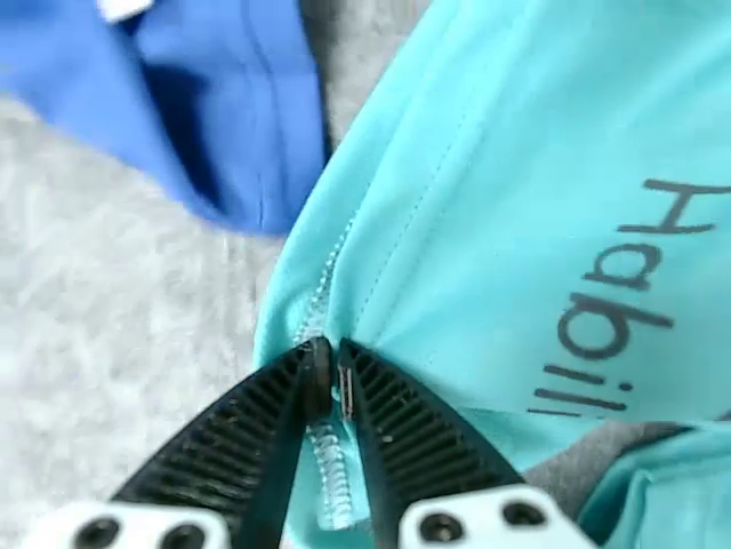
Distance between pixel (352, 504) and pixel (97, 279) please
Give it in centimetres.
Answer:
Approximately 9.3 centimetres.
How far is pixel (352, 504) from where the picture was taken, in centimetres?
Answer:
Approximately 13.9 centimetres.
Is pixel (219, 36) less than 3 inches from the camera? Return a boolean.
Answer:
False
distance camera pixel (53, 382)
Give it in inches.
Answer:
Approximately 6.1 inches.
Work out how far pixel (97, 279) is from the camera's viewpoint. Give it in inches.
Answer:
Approximately 5.7 inches.
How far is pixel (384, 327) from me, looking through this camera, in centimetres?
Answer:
Approximately 13.4 centimetres.
